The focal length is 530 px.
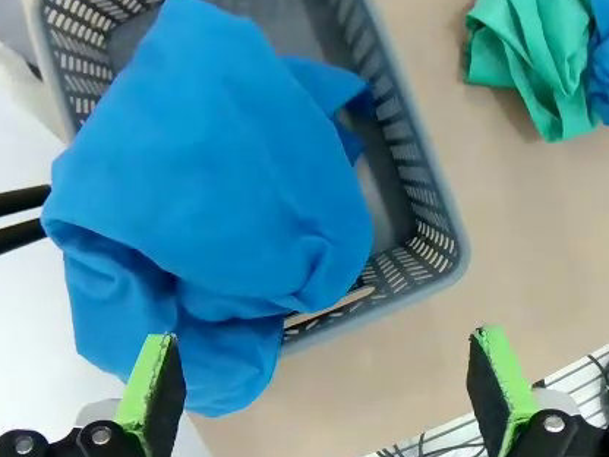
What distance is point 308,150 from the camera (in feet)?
1.175

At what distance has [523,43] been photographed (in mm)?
382

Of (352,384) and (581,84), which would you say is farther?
(352,384)

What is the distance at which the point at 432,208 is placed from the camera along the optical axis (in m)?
0.374

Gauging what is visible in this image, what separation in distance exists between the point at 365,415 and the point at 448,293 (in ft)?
0.474

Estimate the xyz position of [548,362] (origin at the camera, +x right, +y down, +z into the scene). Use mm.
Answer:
(242, 138, 484)

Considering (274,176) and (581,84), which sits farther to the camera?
(581,84)

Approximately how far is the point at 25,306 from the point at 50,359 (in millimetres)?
97

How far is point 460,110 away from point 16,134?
42.37 inches

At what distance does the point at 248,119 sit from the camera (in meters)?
0.319

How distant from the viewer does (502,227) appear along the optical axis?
46.4 cm

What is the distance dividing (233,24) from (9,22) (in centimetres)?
135.7

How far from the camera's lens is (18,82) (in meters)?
1.270

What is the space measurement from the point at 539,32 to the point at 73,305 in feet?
1.290

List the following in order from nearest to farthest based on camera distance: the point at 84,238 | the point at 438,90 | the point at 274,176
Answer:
the point at 84,238
the point at 274,176
the point at 438,90

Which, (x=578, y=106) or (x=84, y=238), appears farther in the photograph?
(x=578, y=106)

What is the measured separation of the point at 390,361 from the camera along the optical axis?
0.486 meters

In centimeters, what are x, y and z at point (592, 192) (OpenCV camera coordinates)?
(27.4, -3.2, 45.6)

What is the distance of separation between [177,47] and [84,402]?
22.58 inches

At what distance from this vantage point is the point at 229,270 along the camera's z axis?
0.312 meters

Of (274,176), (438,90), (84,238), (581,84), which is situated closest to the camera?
(84,238)

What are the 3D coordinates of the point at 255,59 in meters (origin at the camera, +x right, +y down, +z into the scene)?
(-0.031, -0.104, 0.316)

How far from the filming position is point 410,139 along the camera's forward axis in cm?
35.5
